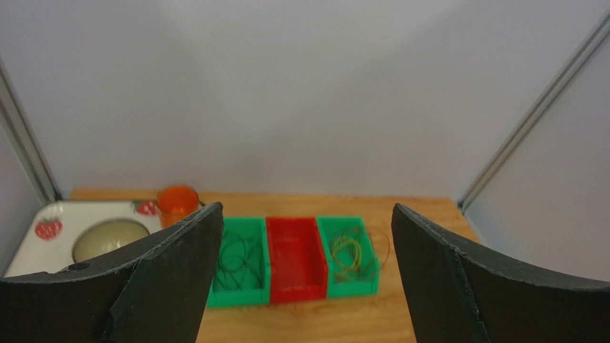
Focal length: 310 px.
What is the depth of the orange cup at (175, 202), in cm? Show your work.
Real size ≈ 9.0 cm
Endpoints: (160, 211), (195, 191)
Apparent size = √((195 - 160)² + (211 - 191)²) = 40 px
Distance from the camera = focal length · real size / apparent size = 310 · 9.0 / 40 = 69.8 cm
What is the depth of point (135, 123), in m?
0.659
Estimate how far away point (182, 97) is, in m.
0.639
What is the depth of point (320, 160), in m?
0.827
